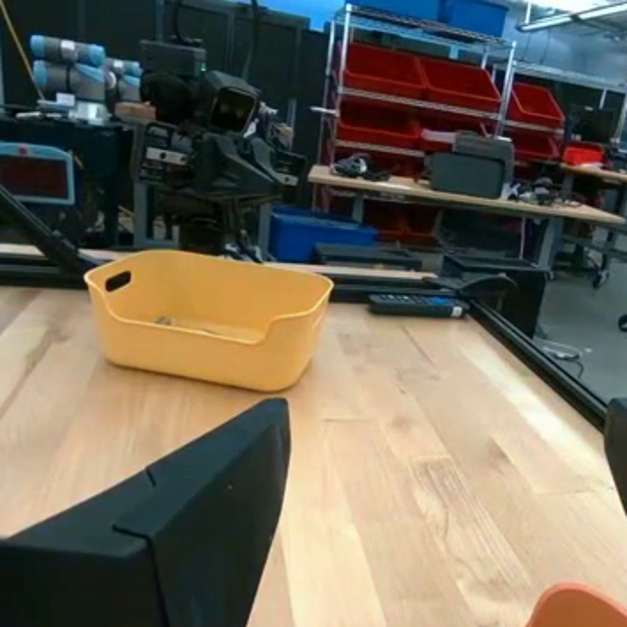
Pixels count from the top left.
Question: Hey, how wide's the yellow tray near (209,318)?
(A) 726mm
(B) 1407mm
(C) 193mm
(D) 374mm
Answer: (C) 193mm

